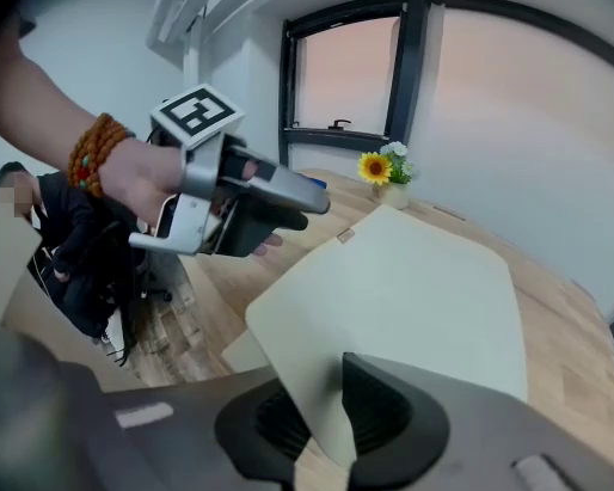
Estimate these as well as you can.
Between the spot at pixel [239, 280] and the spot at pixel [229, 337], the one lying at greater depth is the spot at pixel [239, 280].
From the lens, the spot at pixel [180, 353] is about 0.82 m away.
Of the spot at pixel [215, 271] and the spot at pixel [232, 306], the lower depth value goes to the spot at pixel [232, 306].
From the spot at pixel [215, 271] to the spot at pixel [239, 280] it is 0.05 m.
